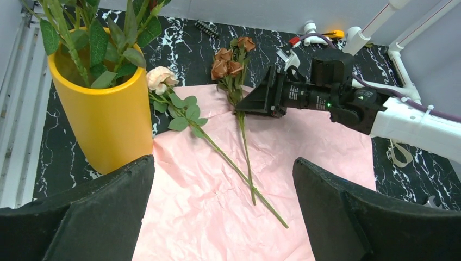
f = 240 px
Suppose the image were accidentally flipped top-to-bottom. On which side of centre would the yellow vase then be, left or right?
Left
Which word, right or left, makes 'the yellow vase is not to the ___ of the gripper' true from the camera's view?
Right
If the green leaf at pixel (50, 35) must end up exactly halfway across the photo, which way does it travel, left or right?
Right
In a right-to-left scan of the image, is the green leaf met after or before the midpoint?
After
